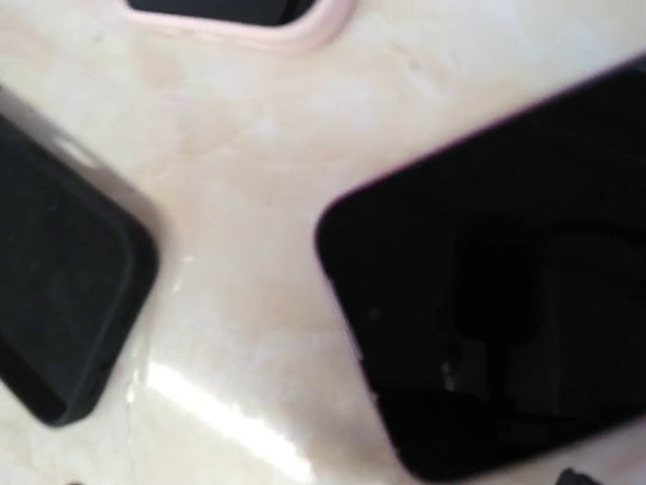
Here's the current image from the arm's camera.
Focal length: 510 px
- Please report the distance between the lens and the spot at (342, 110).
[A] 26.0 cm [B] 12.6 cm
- [B] 12.6 cm
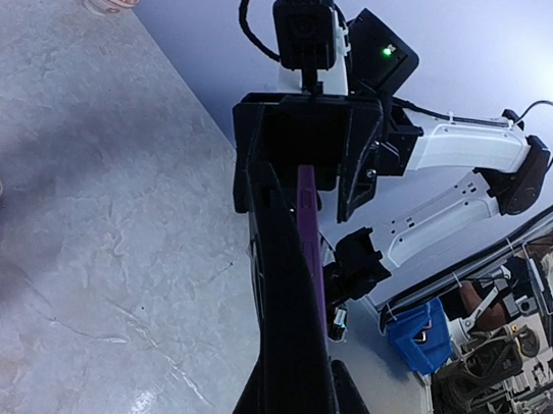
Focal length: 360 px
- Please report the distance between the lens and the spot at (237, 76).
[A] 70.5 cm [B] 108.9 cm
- [A] 70.5 cm
